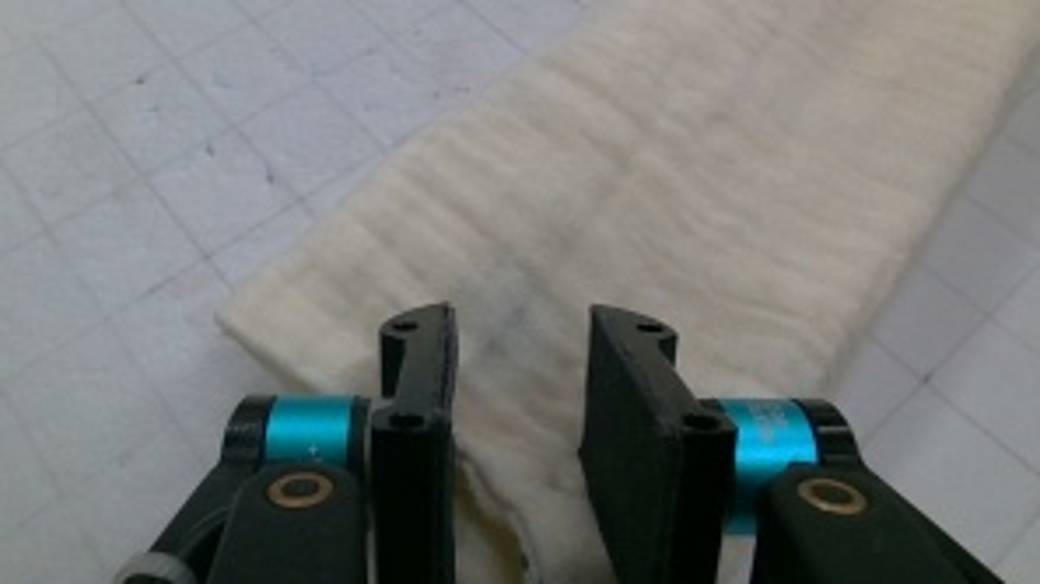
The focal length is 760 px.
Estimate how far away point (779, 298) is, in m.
0.116
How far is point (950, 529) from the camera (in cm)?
11.5
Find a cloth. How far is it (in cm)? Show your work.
Location: (726, 145)
Edge pixels: (519, 67), (864, 318)
Size in pixels = √((864 - 519)² + (318 - 67)²) = 427 px
Real size ≈ 7.7 cm
Depth = focal length · real size / size in pixels = 760 · 7.7 / 427 = 13.7 cm
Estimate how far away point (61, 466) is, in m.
0.117
